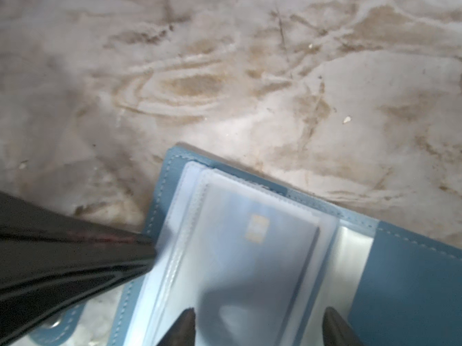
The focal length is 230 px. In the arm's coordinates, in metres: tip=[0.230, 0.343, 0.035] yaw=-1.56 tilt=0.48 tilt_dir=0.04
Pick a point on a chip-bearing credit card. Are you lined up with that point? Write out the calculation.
Chip-bearing credit card: pixel (255, 256)
Going straight down, the gripper lands at: (261, 309)
Gap right in the image ≈ -0.003 m
Gap up in the image ≈ 0.023 m
Image right, in the arm's axes = (cos(yaw), sin(yaw)) = (cos(-1.56), sin(-1.56)) = (0.011, -1.000)
Image up, in the arm's axes = (-sin(yaw), cos(yaw)) = (1.000, 0.011)
Move = gap right * image right + gap up * image up = -0.003 * (0.011, -1.000) + 0.023 * (1.000, 0.011) = (0.023, 0.003) m
Goal = tip + move = (0.230, 0.343) + (0.023, 0.003) = (0.253, 0.346) m
Distance to move = sqrt(0.023^2 + 0.003^2) = 0.023 m
Lined up (within 0.02 m)? 0.023 >= 0.02, so no
